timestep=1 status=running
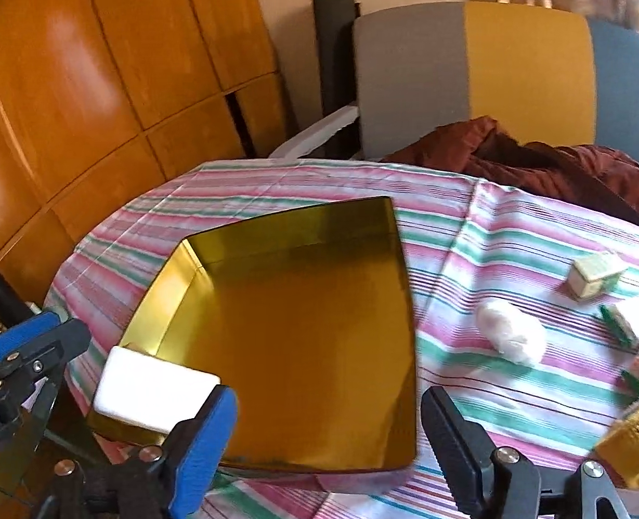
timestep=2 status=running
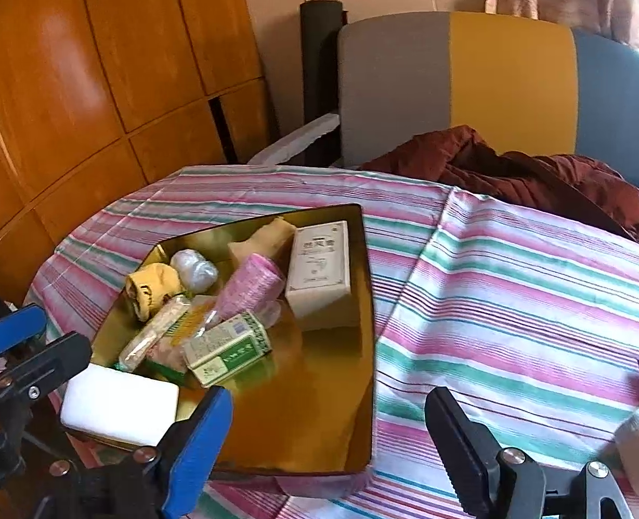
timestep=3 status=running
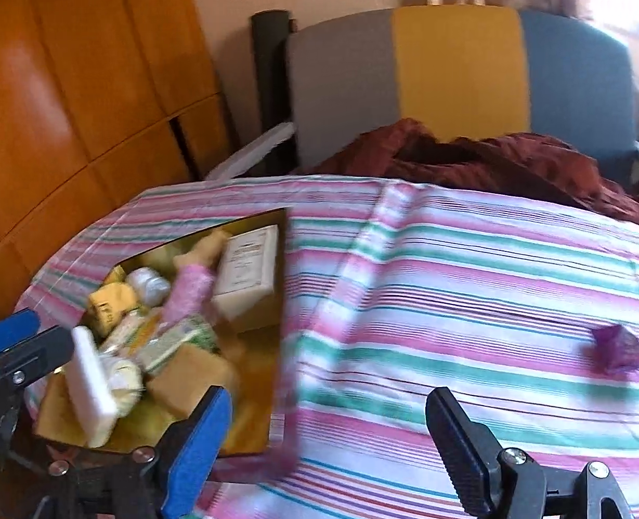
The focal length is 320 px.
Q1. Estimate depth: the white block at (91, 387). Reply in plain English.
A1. The camera sees the white block at (91, 387) at a depth of 193 millimeters.

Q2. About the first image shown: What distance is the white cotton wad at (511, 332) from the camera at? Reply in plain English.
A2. In camera coordinates, the white cotton wad at (511, 332) has a depth of 199 millimeters.

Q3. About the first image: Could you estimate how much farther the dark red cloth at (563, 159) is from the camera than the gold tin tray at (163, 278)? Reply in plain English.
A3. The distance from the camera to the dark red cloth at (563, 159) exceeds that to the gold tin tray at (163, 278) by 68 millimeters.

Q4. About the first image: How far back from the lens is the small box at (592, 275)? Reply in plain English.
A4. The distance between the lens and the small box at (592, 275) is 220 millimeters.

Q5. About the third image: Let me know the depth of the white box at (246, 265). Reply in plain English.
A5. The estimated depth of the white box at (246, 265) from the camera is 295 millimeters.

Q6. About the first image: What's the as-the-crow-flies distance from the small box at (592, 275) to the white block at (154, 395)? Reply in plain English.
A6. As the crow flies, the small box at (592, 275) to the white block at (154, 395) is 396 millimeters.

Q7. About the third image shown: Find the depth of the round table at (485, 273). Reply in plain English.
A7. The camera is separated from the round table at (485, 273) by 293 millimeters.

